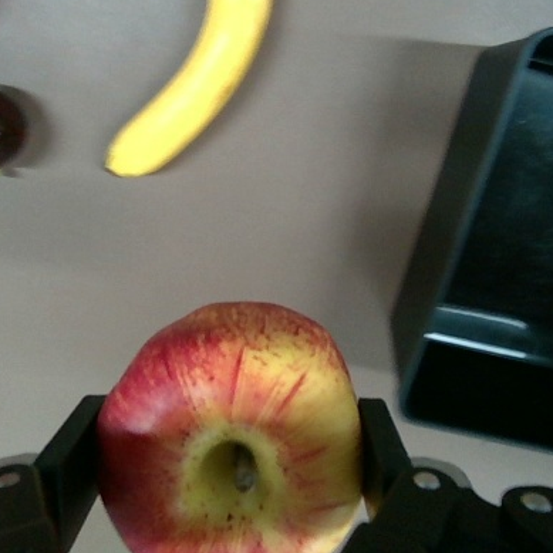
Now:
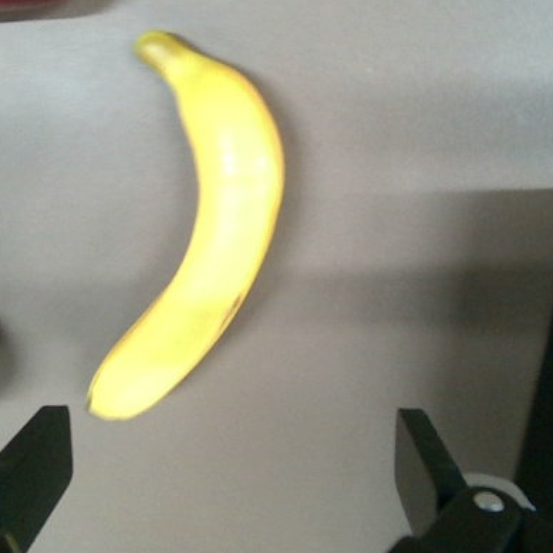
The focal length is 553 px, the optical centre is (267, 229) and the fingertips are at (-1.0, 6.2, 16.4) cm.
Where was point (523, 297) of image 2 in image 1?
[427, 126]
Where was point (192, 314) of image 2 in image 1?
[191, 101]
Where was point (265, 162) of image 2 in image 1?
out of view
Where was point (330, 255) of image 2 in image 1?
[295, 74]
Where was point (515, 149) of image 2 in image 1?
[437, 11]
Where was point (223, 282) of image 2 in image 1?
[218, 77]
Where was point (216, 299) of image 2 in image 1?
[211, 89]
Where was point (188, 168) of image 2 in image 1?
out of view
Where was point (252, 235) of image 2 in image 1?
[242, 46]
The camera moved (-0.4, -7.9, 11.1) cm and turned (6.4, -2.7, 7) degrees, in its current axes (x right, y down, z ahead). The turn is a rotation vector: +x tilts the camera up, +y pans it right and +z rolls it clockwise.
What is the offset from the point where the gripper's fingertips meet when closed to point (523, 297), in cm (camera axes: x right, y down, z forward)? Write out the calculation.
In image 1: (427, 126)
Lens distortion: small
Corrected for the turn = (427, 126) rotated by (-6.4, 2.7, -7) degrees = (443, 168)
Disparity in y = 168 - 297 = -129 px
Pixels from centre = 168 - 229 = -61 px
Depth = (focal length · move down - pixels from centre · move ahead) / disparity = (553 · (-7.9) - (-61) · 11.1) / (-129) = (-4368.7 - (-677.1)) / (-129) = -3691.6 / (-129) = 28.6 cm
Right of the camera ≈ 13.4 cm
Down from the camera ≈ 3.6 cm
Offset = (right, down, depth) - fingertips = (13.4, 3.6, 28.6) - (-1.0, 6.2, 16.4) = (14.4, -2.6, 12.2) cm
Between the fingers? no
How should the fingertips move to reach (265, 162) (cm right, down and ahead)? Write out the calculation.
In image 1: out of view, so can't triangulate
Estimated depth ≈ 23.5 cm
Right of the camera = (x - centre x) · depth / focal length = (265 - 267) · 23.5 / 553 = -0.1 cm
Down from the camera = (y - centre y) · depth / focal length = (162 - 229) · 23.5 / 553 = -2.8 cm
Offset = (right, down, depth) - fingertips = (-0.1, -2.8, 23.5) - (-1.0, 6.2, 16.4) = (0.9, -9.0, 7.1) cm
Between the fingers? no
